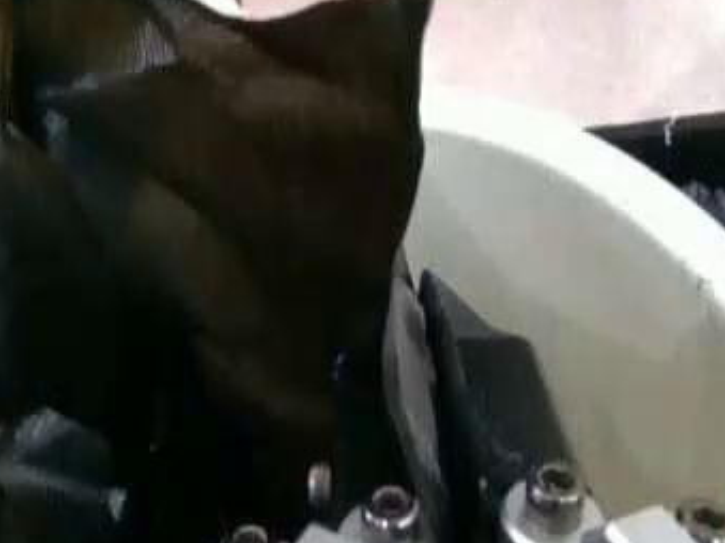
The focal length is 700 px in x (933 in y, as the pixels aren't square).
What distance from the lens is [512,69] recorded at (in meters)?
0.463

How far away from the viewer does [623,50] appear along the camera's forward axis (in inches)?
17.58

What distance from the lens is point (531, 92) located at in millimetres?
472

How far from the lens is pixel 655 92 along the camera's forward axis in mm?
463

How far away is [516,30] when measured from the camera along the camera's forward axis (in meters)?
0.447
